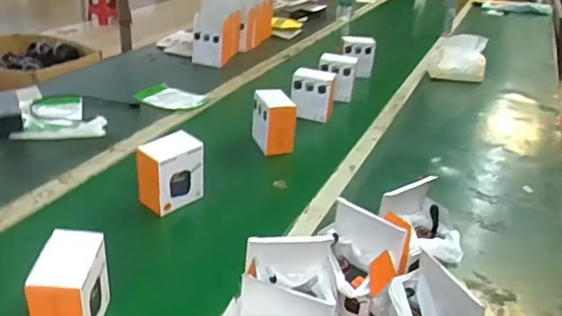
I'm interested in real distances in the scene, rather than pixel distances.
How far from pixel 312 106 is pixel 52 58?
1.622 meters

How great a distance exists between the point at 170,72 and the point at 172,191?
75.5 cm

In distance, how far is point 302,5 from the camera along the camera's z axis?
2.235m

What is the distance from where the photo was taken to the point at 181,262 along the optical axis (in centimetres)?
89.3

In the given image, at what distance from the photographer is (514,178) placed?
108.3 centimetres

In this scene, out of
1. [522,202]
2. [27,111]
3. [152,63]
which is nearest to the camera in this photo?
[522,202]

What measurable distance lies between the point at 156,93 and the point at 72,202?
1.645 feet

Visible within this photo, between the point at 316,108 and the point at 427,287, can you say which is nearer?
the point at 427,287

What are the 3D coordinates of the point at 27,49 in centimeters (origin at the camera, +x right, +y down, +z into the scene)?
(-116.4, -49.9, 228.3)

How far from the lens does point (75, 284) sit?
565 mm

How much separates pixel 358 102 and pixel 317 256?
99.3 centimetres

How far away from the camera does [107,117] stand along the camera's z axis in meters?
1.139

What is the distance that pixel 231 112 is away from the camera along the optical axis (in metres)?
1.209

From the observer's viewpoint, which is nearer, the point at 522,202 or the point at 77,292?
the point at 77,292

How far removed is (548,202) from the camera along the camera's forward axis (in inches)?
41.09

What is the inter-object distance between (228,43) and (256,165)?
61.3 centimetres

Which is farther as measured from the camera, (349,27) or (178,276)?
(349,27)

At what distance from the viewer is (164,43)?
1.664 meters

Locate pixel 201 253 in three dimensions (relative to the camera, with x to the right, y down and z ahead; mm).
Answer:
(-146, 173, 926)

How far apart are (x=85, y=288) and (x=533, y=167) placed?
3.004 ft

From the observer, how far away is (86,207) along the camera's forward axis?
880 mm

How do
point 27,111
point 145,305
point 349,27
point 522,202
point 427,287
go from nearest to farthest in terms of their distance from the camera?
point 427,287
point 145,305
point 522,202
point 27,111
point 349,27

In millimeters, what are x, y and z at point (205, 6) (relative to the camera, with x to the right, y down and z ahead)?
(-231, -465, 1547)
